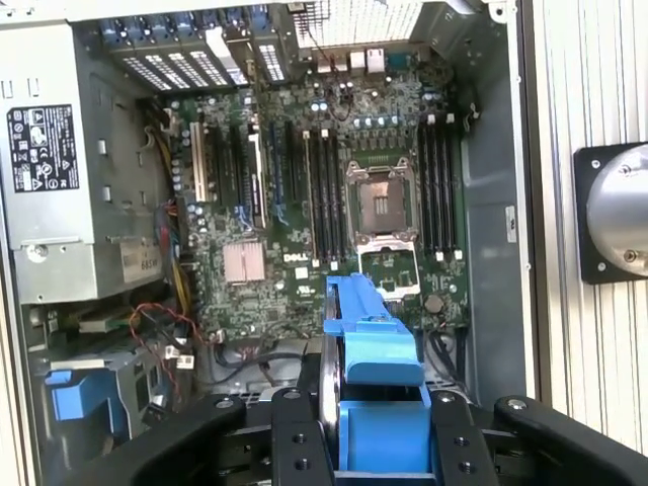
Prompt: What's the z-distance of the spot at pixel (569, 127) from the camera, in mm? No need to be exact. Tell me briefly.
Response: About 464 millimetres from the camera.

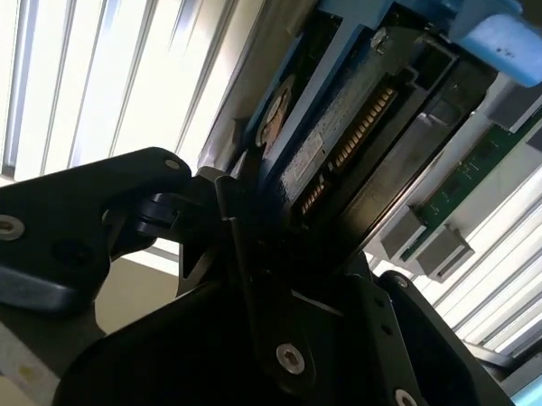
Prompt: What's the z-distance of the spot at pixel (528, 142) from the camera, in mm? No need to be exact. Tell me briefly.
Response: About 227 millimetres from the camera.

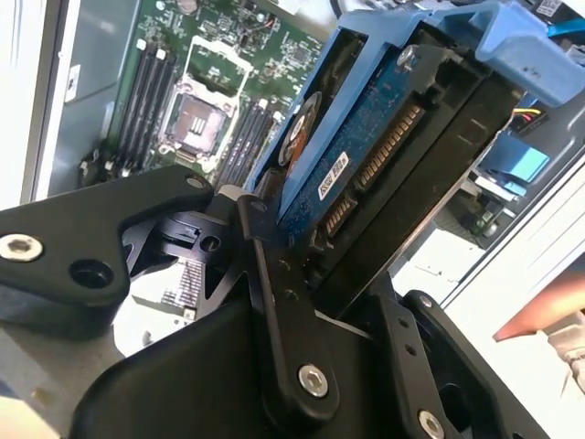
Prompt: What's the z-distance of the spot at pixel (157, 261) from the camera, in mm? No need to be exact. Tell me briefly.
Response: About 103 millimetres from the camera.

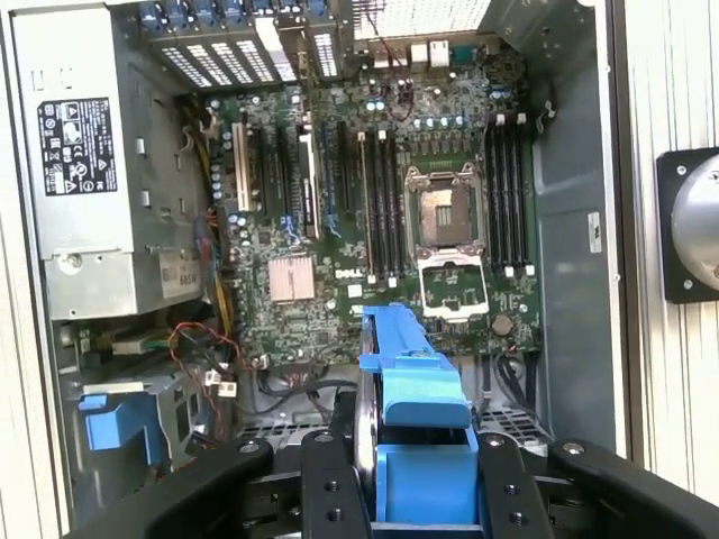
Prompt: What's the z-distance of the spot at pixel (20, 194) from the camera, in mm? No need to be exact. Tell me briefly.
Response: About 303 millimetres from the camera.

